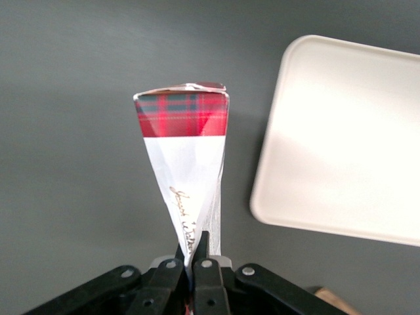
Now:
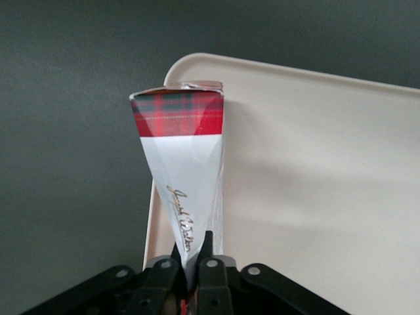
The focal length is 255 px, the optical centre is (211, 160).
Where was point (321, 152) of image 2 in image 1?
[388, 113]
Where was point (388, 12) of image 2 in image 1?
out of view
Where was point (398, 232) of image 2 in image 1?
out of view
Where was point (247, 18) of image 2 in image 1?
[348, 10]
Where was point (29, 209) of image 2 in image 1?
hidden
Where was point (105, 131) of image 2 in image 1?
[237, 92]
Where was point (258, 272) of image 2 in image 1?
on the gripper
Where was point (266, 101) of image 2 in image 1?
[353, 74]
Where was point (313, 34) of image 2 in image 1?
[396, 22]
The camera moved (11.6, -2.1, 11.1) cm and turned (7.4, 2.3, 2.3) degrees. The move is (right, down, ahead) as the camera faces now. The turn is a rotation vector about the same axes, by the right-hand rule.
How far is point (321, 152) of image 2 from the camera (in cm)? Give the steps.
In image 1: (388, 113)
Lens distortion: small
Without the rotation = (388, 113) rotated by (-7.4, -2.3, -2.3) degrees = (369, 141)
Parallax in x = 369 - 321 = 48 px
Pixels from centre = 369 - 211 = 158 px
Depth = (focal length * move right - pixels from centre * move ahead) / parallax = (255 * 11.6 - 158 * 11.1) / 48 = (2958 - 1753.8) / 48 = 1204.2 / 48 = 25.1 cm
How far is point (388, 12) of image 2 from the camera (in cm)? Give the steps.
In image 1: out of view, so can't triangulate
Estimated depth: about 23.9 cm
